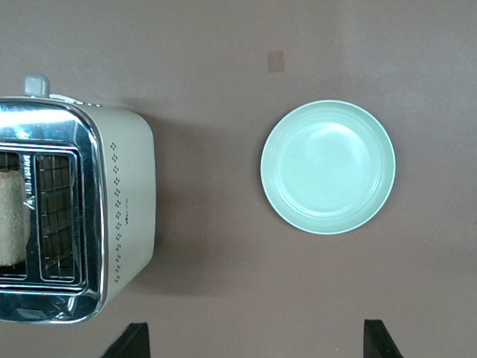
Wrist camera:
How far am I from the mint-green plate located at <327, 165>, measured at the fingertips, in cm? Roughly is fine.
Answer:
41 centimeters
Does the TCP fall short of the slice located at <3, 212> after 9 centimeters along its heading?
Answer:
Yes
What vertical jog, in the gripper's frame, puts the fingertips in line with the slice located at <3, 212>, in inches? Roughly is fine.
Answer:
1 inch up
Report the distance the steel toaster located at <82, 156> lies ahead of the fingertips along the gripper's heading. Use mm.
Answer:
214 millimeters
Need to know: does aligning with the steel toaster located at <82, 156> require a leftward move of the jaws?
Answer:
Yes
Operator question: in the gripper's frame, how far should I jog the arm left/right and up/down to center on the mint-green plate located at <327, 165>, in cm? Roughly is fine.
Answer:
8 centimeters right and 7 centimeters up
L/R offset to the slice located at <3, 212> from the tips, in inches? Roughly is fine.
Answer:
11 inches left
